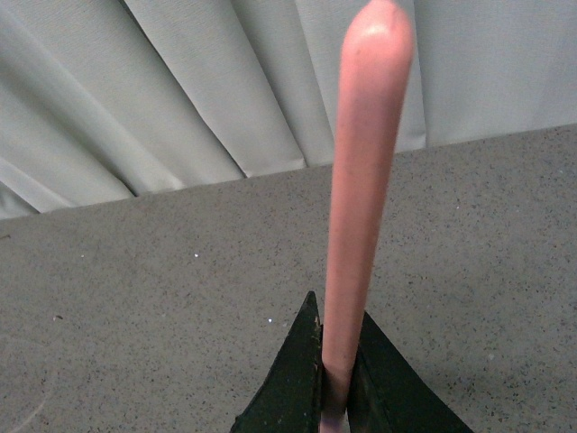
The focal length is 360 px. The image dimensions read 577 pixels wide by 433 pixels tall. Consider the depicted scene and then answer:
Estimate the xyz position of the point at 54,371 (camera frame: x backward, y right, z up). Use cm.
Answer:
(-40.7, -26.8, -17.2)

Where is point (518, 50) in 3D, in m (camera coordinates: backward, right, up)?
(-0.305, 0.197, 0.147)

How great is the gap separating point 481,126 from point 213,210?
12.79 inches

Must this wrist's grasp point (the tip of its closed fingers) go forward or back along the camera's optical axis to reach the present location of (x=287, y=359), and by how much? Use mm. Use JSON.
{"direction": "back", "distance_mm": 29}

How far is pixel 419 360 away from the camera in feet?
0.951

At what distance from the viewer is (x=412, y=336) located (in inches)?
11.86

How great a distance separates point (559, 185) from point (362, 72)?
0.371 meters

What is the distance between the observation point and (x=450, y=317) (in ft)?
0.983

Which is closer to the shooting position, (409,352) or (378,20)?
(378,20)

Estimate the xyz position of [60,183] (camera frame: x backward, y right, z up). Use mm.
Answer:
(-511, -327, 54)

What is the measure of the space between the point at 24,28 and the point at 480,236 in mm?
451

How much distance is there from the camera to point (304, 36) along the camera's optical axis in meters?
0.308

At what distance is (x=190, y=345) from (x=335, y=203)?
0.356 m

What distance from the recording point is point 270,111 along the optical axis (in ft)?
1.225

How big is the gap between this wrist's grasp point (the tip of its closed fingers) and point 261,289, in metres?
0.281

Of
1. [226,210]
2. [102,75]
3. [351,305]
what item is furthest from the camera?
[226,210]

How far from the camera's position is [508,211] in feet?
1.084

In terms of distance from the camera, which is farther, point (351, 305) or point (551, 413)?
point (551, 413)

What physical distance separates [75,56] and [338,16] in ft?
0.794

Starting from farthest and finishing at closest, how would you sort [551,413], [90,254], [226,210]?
[90,254], [226,210], [551,413]

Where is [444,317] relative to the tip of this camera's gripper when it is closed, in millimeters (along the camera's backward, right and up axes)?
(-201, 123, -59)

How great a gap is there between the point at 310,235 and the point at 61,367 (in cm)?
32.1

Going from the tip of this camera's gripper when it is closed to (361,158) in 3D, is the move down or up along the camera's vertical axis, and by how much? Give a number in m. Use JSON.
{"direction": "up", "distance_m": 0.031}

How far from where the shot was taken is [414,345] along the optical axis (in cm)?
29.7

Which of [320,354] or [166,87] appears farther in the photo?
[166,87]

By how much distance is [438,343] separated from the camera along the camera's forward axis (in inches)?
11.49

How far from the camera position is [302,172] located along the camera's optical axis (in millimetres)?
440
